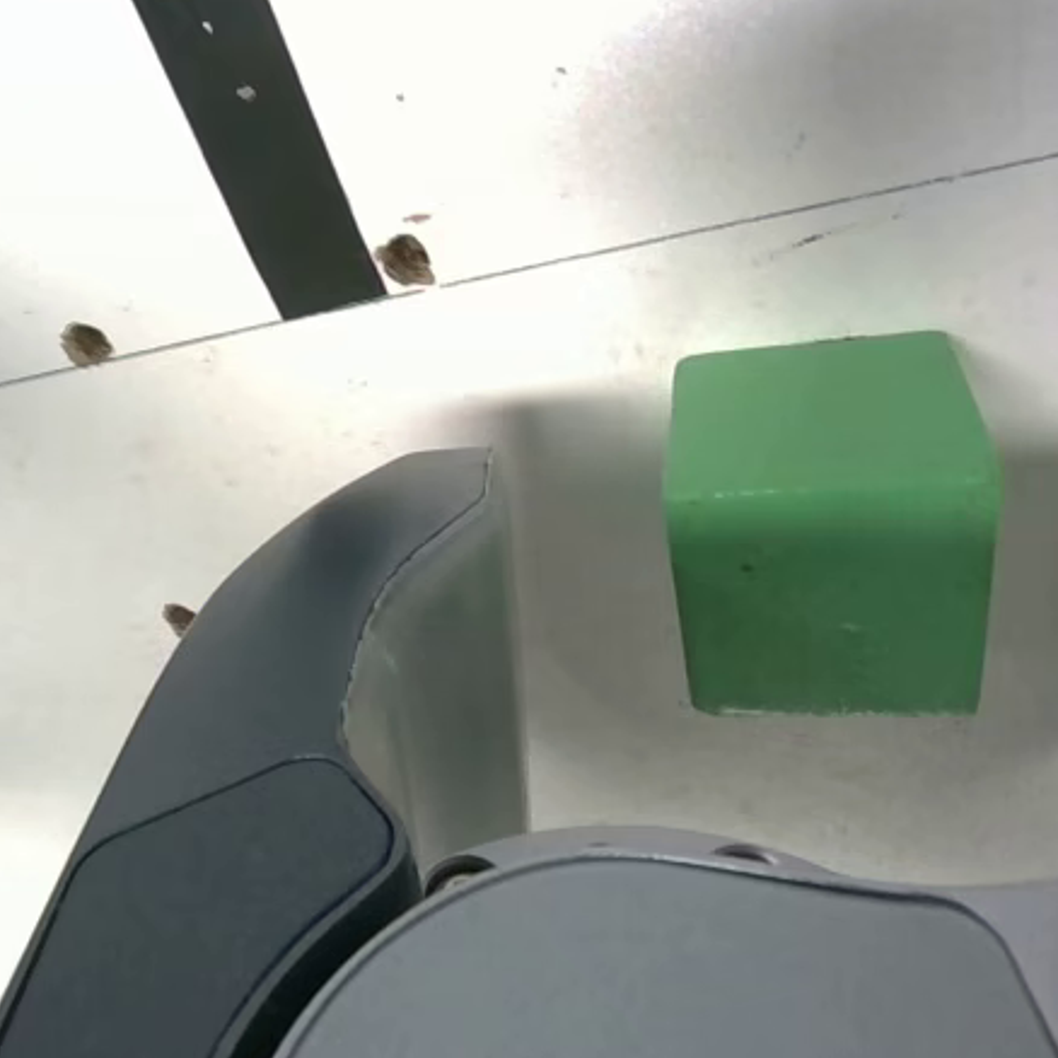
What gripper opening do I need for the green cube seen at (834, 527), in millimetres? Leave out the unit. 37
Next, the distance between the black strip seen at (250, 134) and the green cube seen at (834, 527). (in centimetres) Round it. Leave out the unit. 10
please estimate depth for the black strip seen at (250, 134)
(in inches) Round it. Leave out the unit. 6
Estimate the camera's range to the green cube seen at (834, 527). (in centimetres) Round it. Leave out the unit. 11
